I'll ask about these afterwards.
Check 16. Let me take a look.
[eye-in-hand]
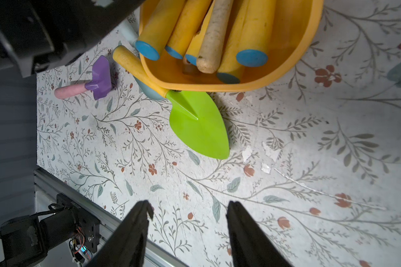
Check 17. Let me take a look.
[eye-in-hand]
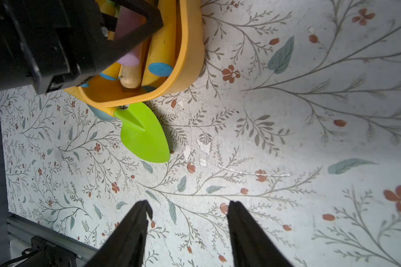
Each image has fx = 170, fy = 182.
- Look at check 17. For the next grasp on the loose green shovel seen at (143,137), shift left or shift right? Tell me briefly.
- My answer: left.
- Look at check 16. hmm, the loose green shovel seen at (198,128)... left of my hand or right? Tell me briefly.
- Right.
